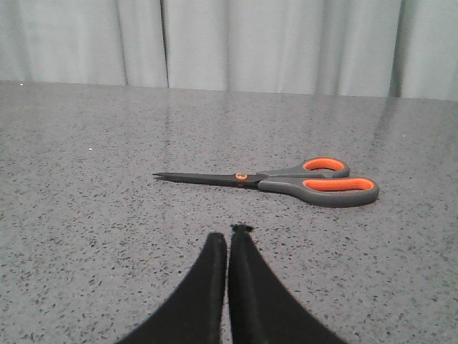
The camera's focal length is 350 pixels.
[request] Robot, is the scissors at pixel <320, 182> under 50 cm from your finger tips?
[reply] yes
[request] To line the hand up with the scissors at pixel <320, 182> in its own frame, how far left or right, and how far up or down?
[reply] 8.3 cm to the right, 5.8 cm down
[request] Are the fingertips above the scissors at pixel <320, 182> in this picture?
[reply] no
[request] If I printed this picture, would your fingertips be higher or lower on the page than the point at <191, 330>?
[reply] higher
